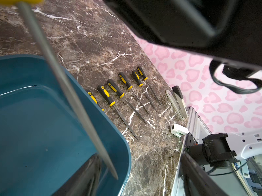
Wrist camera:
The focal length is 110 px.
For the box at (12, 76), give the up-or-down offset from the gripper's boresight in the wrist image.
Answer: Offset is 1.6 inches up.
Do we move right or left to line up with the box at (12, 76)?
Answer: For the box at (12, 76), it's left.
